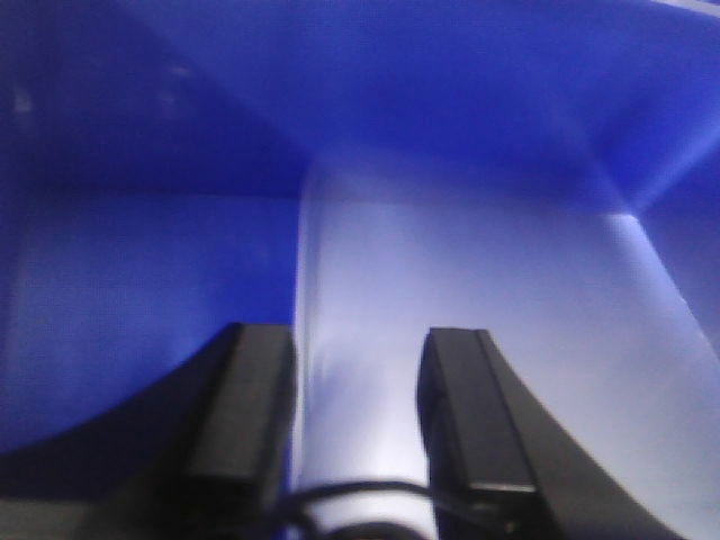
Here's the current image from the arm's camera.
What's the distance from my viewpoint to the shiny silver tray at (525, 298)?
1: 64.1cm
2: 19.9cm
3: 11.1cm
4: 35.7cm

4

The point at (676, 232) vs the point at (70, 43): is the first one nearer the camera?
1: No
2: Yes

1

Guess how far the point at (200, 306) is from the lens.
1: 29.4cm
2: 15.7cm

1

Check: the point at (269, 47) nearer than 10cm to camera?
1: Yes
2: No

2

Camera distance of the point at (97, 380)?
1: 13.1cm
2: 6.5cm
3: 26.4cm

3

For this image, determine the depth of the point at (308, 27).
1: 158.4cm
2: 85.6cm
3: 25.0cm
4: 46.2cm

3

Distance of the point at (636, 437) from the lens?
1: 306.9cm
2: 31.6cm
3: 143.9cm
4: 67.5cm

2

